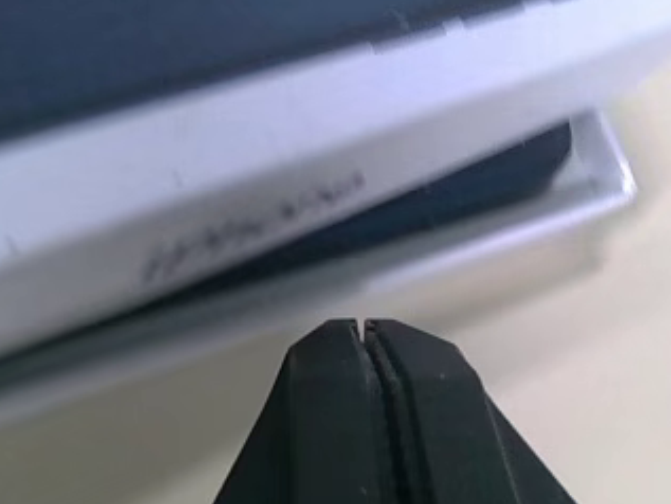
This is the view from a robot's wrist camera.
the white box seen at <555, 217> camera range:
0.165 m
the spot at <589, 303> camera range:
0.163 m
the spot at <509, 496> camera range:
0.066 m
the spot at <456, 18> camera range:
0.103 m
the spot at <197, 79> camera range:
0.085 m
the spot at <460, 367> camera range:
0.080 m
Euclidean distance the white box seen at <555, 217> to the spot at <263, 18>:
0.091 m
